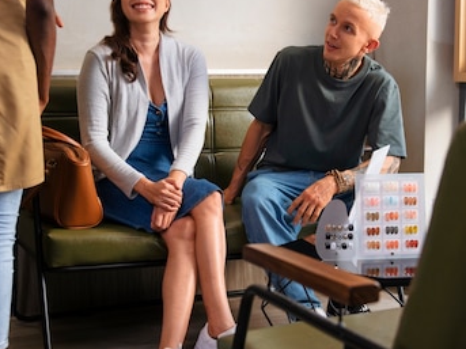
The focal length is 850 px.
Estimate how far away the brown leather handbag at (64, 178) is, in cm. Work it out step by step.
Edges: (63, 133), (64, 228)
Actual size ≈ 31.3 cm
Apparent size = √((64 − 63)² + (228 − 133)²) = 95 px
Distance = focal length × actual size / apparent size = 850 × 31.3 / 95 = 280.1 cm
